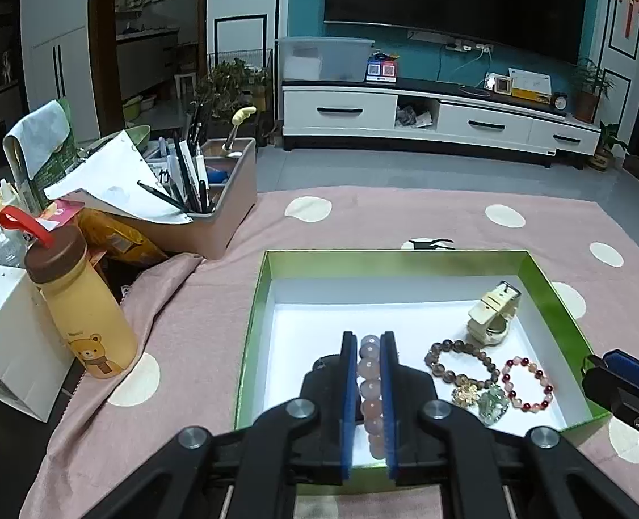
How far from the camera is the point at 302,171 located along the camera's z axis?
1.68 metres

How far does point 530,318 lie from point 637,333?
0.614 feet

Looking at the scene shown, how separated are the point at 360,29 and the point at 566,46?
4.477ft

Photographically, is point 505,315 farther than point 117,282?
No

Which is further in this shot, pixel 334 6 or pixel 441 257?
pixel 334 6

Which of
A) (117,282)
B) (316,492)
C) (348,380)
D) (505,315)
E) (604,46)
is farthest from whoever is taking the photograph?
(604,46)

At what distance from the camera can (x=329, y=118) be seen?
1.74 meters

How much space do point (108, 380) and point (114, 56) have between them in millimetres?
2688

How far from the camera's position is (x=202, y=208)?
1.387ft

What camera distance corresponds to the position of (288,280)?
0.35 m

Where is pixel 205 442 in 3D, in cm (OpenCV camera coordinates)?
(-2.7, 4.1, 6.9)

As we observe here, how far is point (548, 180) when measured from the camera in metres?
1.70

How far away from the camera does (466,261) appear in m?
0.33

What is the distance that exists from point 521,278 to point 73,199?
48.8 centimetres

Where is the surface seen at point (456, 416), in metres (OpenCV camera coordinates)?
(0.032, 0.038, 0.073)

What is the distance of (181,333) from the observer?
0.34 m

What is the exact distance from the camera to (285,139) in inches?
72.63

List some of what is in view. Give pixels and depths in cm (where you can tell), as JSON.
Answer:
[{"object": "brown bead bracelet", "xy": [460, 361]}, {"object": "red bead bracelet", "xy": [528, 384]}, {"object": "box", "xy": [395, 260], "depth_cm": 33.3}, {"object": "pen holder tray", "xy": [207, 199], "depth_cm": 43.0}, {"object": "yellow bear bottle", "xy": [83, 313], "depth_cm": 25.1}, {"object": "pale pink bead bracelet", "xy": [372, 398]}]
